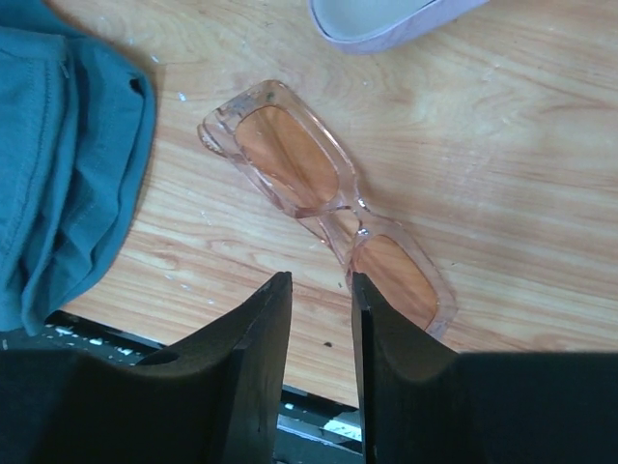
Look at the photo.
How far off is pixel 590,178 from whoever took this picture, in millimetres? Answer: I'd estimate 171 mm.
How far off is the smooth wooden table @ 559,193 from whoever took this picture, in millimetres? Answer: I'd estimate 176 mm.
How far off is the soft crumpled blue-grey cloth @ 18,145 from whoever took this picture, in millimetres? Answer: I'd estimate 208 mm.
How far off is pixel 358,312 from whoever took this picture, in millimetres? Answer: I'd estimate 108 mm.
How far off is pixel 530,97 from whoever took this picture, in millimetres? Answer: I'd estimate 167 mm.
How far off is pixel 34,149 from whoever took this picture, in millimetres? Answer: I'd estimate 207 mm.
